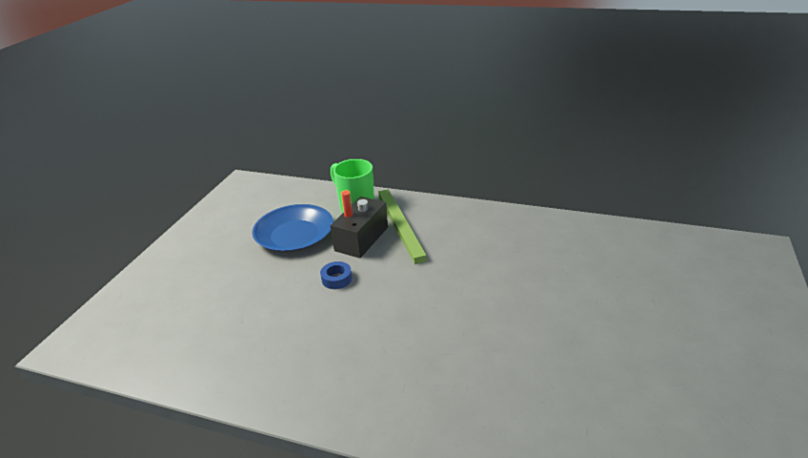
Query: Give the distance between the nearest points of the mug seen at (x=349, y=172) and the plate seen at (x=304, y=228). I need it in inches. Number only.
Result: 1.3
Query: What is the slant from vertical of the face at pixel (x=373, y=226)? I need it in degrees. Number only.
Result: 0
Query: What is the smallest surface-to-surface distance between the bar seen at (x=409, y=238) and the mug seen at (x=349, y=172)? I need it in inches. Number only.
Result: 0.6
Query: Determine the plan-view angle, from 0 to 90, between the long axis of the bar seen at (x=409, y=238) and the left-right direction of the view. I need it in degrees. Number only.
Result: 73
